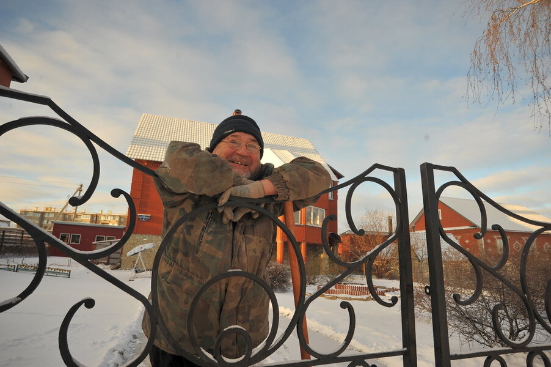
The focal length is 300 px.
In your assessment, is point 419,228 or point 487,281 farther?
point 419,228

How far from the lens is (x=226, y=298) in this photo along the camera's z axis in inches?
54.7

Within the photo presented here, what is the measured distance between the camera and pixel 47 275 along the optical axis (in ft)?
31.7

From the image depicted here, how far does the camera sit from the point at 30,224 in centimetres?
87

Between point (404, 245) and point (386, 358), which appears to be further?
point (386, 358)

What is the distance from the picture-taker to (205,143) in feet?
57.9

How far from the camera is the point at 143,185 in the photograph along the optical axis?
15.2m

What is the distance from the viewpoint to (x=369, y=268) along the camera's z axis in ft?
4.40

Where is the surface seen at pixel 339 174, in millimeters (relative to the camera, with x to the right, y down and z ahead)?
(4632, -637, 21406)

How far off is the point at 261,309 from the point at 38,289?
24.7 feet

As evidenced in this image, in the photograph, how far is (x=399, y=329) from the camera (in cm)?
518

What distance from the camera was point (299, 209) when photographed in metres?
1.58

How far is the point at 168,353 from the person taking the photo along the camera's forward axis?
4.75 ft

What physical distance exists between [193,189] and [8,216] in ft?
1.78

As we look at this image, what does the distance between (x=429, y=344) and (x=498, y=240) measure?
1105cm

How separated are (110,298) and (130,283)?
4130 millimetres

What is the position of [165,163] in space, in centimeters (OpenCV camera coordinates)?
(-46, -8, 124)

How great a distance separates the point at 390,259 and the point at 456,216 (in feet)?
40.4

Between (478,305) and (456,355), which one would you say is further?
(478,305)

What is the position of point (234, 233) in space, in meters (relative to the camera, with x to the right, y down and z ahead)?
(-0.20, 0.25, 1.45)

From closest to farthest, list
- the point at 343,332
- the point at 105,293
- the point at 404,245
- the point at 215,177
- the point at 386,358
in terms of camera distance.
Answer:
1. the point at 215,177
2. the point at 404,245
3. the point at 386,358
4. the point at 343,332
5. the point at 105,293

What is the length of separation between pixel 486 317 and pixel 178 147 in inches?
185

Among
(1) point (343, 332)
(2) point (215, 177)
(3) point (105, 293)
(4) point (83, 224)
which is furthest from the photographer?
(4) point (83, 224)
